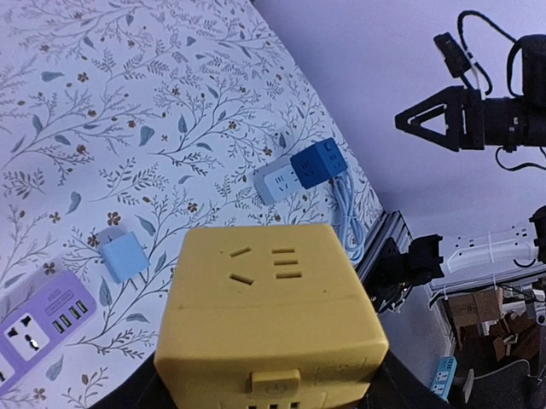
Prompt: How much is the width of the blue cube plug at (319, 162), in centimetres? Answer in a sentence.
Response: The breadth of the blue cube plug at (319, 162) is about 7.8 cm.

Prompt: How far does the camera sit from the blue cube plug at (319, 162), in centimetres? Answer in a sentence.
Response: The blue cube plug at (319, 162) has a depth from the camera of 43.8 cm.

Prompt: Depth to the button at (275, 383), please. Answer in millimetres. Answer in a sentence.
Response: The distance between the lens and the button at (275, 383) is 61 mm.

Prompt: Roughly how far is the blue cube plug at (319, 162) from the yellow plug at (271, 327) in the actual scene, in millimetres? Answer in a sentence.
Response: Between the blue cube plug at (319, 162) and the yellow plug at (271, 327), the distance is 388 mm.

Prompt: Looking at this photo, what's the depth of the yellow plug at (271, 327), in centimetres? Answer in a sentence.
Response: From where the picture was taken, the yellow plug at (271, 327) is about 6.7 cm away.

